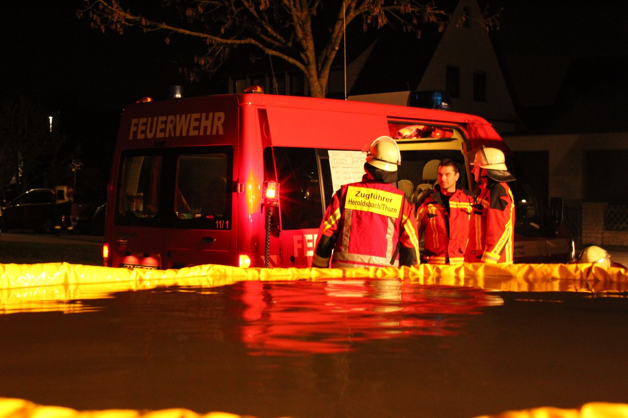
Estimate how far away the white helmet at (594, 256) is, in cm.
490.6
